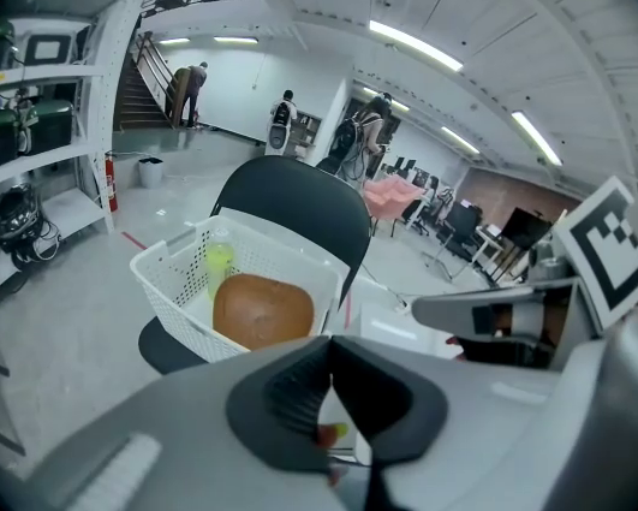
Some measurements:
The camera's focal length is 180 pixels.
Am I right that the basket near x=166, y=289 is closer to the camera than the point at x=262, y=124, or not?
yes
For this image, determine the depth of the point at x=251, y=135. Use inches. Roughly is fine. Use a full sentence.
The point at x=251, y=135 appears at a camera distance of 144 inches.
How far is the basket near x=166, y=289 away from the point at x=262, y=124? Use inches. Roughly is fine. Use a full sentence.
Measured in 3D, the distance from the basket near x=166, y=289 to the point at x=262, y=124 is 178 inches.
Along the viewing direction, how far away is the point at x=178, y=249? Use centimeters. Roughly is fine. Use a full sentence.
The camera sees the point at x=178, y=249 at a depth of 32 centimeters.
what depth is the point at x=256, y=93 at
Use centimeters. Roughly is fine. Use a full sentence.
The point at x=256, y=93 appears at a camera distance of 315 centimeters.
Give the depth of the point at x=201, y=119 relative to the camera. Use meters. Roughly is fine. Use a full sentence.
The camera is separated from the point at x=201, y=119 by 3.51 meters.
